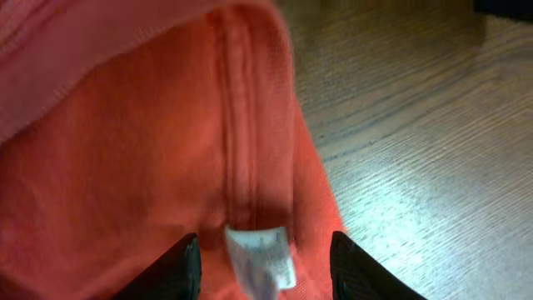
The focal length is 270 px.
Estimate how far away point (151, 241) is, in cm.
13.1
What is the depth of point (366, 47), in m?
0.15
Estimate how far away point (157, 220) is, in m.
0.13
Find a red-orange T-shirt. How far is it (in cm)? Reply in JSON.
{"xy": [125, 166], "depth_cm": 12.7}
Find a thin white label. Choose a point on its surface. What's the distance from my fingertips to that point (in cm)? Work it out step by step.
Where the fingertips would meet: at (265, 246), depth ≈ 9.5 cm
Thin white label: at (265, 258), depth ≈ 13.8 cm
Forward = object depth - fingertip depth = 13.8 - 9.5 = 4.3 cm
Right of the fingertips ≈ 0.0 cm
Down from the fingertips ≈ 2.1 cm
Total distance = √(forward² + right² + down²) = √(4.3² + 0.0² + 2.1²) = 4.8 cm
